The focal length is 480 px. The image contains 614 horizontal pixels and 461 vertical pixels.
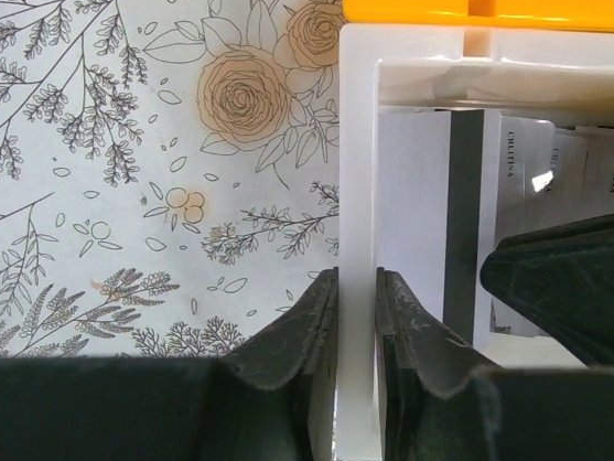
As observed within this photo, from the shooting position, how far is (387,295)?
0.387 feet

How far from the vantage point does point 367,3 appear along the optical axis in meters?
0.117

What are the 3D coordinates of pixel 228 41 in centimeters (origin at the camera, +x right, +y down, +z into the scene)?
(-3.2, -7.8, 19.9)

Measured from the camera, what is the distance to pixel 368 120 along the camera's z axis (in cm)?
12.1

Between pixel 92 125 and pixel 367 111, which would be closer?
pixel 367 111

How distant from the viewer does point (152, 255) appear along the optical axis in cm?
21.6

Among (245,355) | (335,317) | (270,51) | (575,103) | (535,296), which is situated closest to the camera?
(245,355)

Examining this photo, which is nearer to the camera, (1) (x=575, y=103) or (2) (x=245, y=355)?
(2) (x=245, y=355)

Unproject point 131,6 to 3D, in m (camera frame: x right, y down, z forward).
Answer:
(-0.071, -0.092, 0.201)

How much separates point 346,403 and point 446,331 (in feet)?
0.165

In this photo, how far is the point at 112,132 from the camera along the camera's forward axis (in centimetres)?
21.0

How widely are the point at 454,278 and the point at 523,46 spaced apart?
0.284 feet

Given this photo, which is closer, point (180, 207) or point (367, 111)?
point (367, 111)

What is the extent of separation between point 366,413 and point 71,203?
15.8cm

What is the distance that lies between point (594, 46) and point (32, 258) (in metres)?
0.229

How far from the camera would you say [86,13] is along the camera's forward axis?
0.204 m

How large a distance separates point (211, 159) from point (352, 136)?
3.90 inches

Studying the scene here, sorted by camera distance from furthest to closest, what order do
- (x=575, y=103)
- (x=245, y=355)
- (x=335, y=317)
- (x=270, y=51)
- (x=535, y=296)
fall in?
1. (x=270, y=51)
2. (x=575, y=103)
3. (x=535, y=296)
4. (x=335, y=317)
5. (x=245, y=355)

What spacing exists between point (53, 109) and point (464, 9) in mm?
174

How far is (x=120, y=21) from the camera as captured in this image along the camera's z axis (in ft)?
0.665

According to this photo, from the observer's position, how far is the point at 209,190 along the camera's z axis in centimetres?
20.9

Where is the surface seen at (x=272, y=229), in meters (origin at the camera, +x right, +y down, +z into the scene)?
(-0.014, 0.000, 0.208)

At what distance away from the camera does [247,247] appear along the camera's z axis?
0.692 feet
